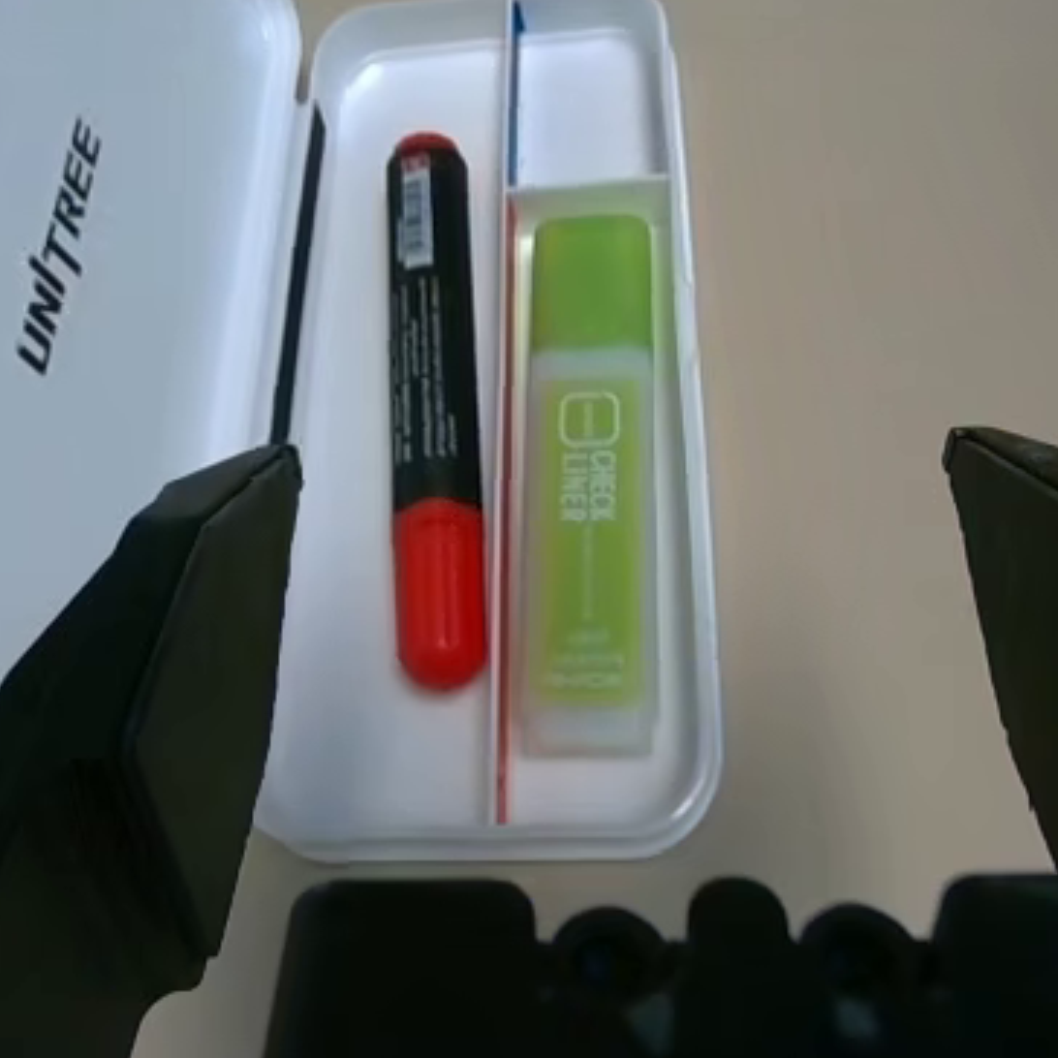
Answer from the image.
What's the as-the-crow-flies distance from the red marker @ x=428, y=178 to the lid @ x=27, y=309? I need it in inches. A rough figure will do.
4
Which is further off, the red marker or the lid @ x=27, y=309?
red marker
